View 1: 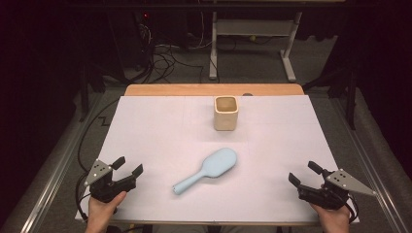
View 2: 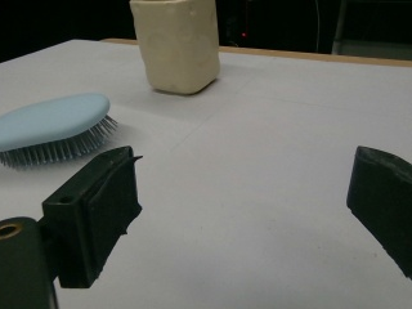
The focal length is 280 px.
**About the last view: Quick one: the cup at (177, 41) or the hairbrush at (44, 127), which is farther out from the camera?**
The cup

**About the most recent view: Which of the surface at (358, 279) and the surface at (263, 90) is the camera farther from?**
The surface at (263, 90)

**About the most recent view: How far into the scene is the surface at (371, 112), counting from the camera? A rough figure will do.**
11 inches

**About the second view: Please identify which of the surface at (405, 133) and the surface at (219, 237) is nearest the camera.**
The surface at (219, 237)

